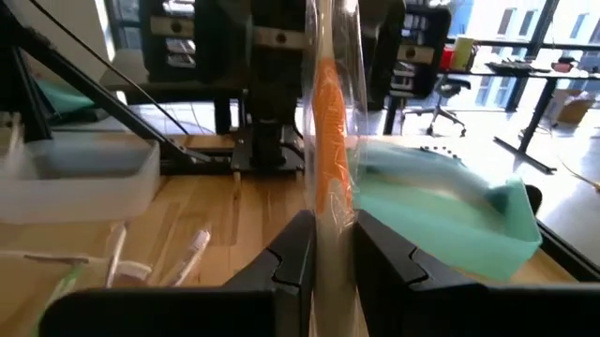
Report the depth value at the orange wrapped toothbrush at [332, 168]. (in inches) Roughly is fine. About 4 inches.
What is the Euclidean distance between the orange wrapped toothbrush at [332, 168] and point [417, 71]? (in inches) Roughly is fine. About 5 inches.
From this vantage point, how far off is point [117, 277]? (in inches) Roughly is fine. About 12 inches.
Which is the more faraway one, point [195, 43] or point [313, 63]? Point [195, 43].
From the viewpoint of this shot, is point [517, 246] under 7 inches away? No.
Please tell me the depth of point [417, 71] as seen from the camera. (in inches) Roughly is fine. About 8 inches.
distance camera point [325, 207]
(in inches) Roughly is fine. About 4 inches.
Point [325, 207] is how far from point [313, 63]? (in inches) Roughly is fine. About 2 inches.
